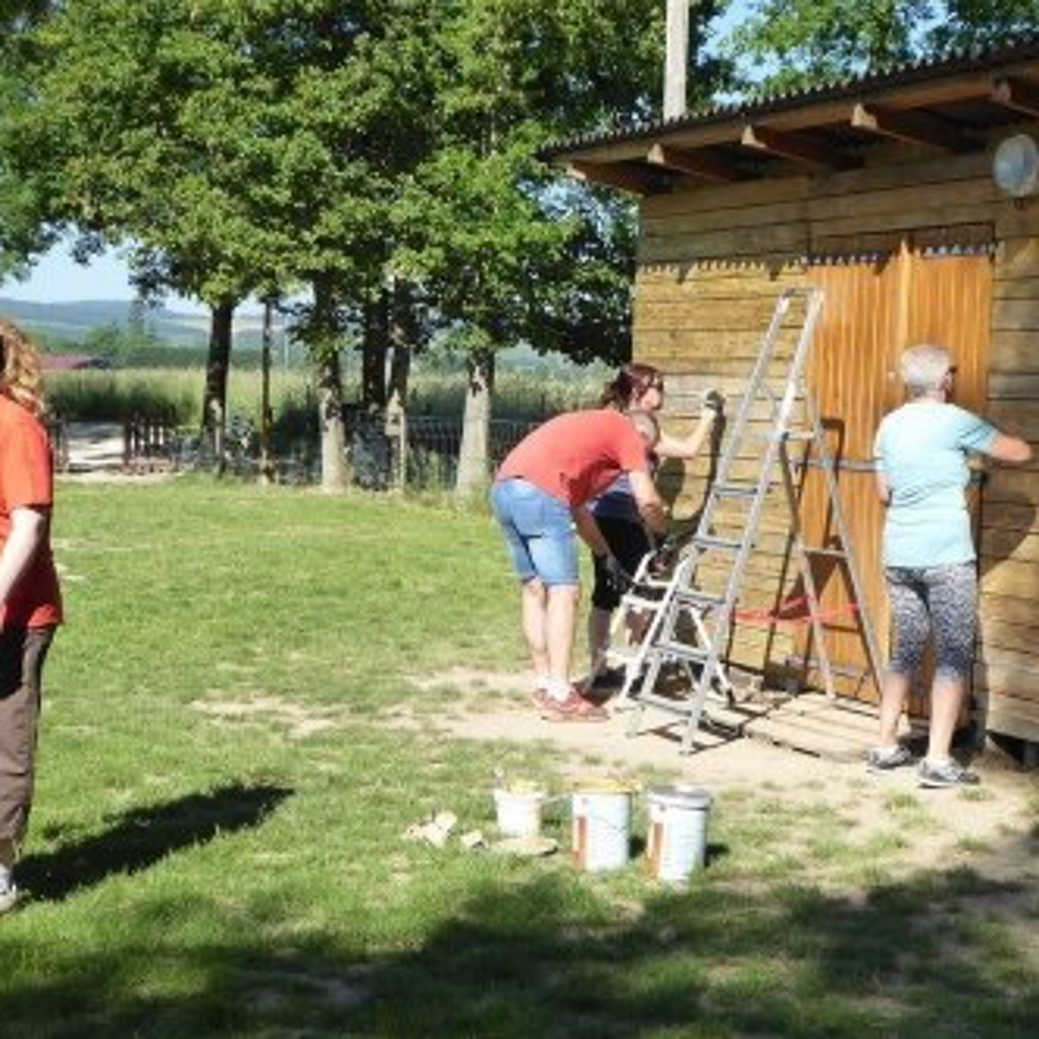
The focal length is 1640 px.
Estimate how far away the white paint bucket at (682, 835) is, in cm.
574.2
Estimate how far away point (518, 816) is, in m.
6.18
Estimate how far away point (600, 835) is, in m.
5.86
